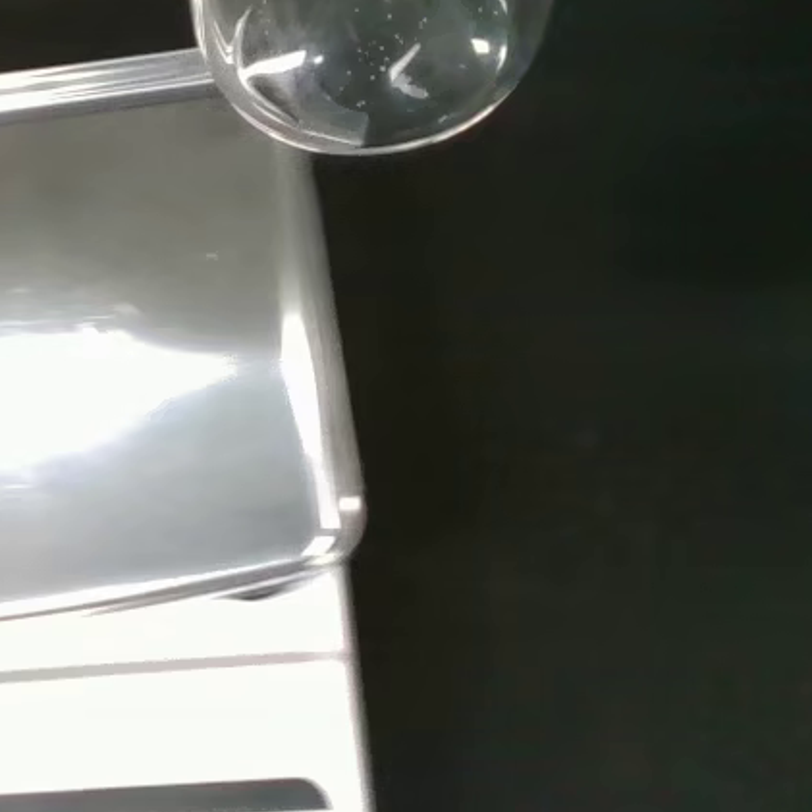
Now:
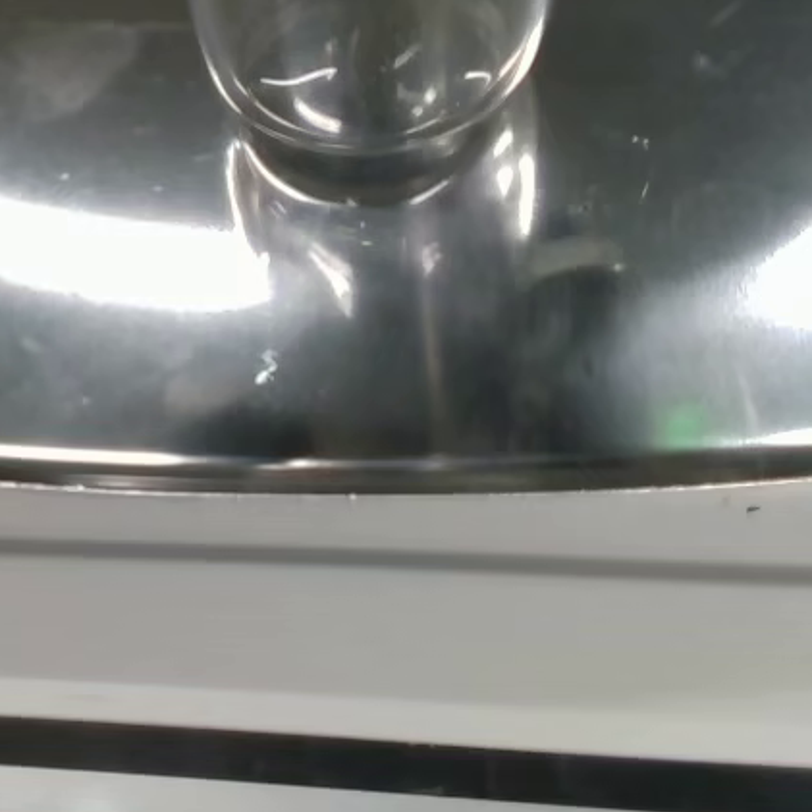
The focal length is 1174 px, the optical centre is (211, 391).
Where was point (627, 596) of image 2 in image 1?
[76, 689]
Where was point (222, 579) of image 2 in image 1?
out of view
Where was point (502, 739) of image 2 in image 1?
out of view
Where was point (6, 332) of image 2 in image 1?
out of view
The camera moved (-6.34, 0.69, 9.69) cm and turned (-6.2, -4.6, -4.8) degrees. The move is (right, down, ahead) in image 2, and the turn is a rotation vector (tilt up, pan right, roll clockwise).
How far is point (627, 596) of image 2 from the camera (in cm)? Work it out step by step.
In image 1: (76, 689)
Lens distortion: small
Without the rotation = (76, 689) rotated by (6.2, 4.6, 4.8) degrees = (154, 547)
Disparity in x = 154 − 627 = -473 px
Pixels from centre = 154 − 211 = -57 px
Depth = (focal length × move right − pixels from centre × move ahead) ÷ disparity = (1174 × (-6.34) − (-57) × 9.69) ÷ (-473) = (-7443.16 − (-552.33)) ÷ (-473) = -6890.83 ÷ (-473) = 14.6 cm
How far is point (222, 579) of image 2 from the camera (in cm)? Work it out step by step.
In image 1: out of view, so can't triangulate
Estimated depth ≈ 15.7 cm
